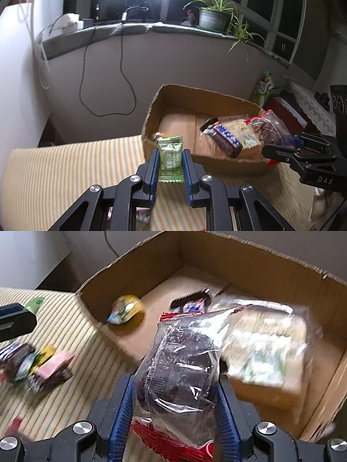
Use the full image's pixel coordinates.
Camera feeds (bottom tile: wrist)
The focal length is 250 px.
**Before the grasp: does the round yellow candy located at [127, 309] fit within a 0.93 inches grip aperture?
(1) No (2) Yes**
1

**What's the length of the vector from the foil cracker pack located at [267, 341] to the round yellow candy located at [127, 309]?
(1) 12 inches (2) 22 inches (3) 6 inches**
3

